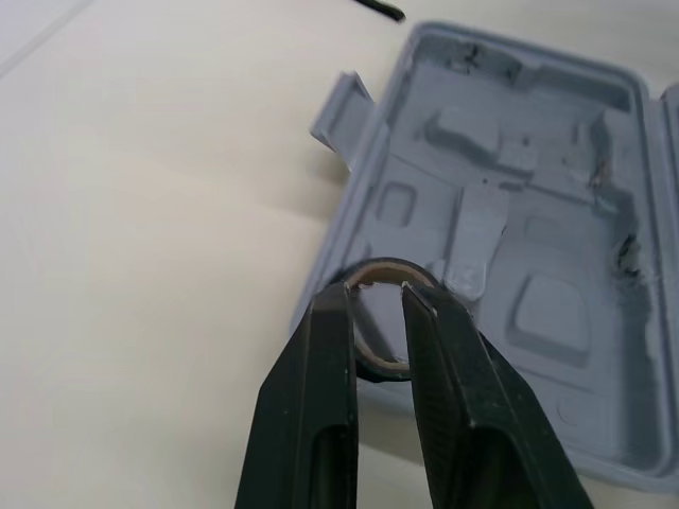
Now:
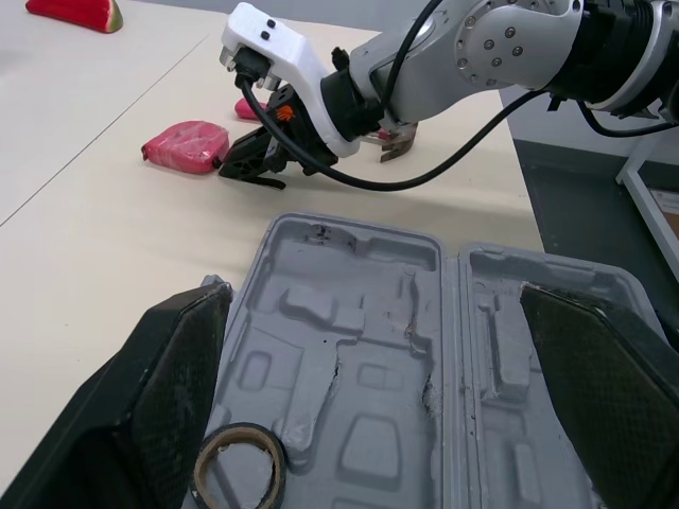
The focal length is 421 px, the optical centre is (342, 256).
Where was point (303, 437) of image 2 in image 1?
[474, 285]
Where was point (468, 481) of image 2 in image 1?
out of view
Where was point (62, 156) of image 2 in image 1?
out of view
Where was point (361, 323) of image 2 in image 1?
[534, 164]
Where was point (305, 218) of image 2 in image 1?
[453, 33]
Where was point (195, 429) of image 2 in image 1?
on the gripper
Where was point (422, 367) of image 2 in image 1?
[610, 228]
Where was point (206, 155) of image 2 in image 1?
out of view
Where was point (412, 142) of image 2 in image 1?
out of view
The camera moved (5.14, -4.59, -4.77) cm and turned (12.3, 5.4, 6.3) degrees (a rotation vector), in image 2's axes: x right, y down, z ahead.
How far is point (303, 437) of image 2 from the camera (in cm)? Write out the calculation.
In image 1: (474, 285)
Lens distortion: small
Without the rotation = (474, 285) rotated by (-12.3, -5.4, -6.3) degrees = (443, 364)
Parallax in x = 443 − 303 = 140 px
Pixels from centre = 443 − 342 = 101 px
Depth = (focal length × move right − pixels from centre × move ahead) ÷ parallax = (421 × 5.14 − 101 × (-4.77)) ÷ 140 = (2163.94 − (-481.77)) ÷ 140 = 2645.71 ÷ 140 = 18.9 cm
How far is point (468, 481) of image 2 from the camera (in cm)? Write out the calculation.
In image 1: out of view, so can't triangulate
Estimated depth ≈ 17.9 cm
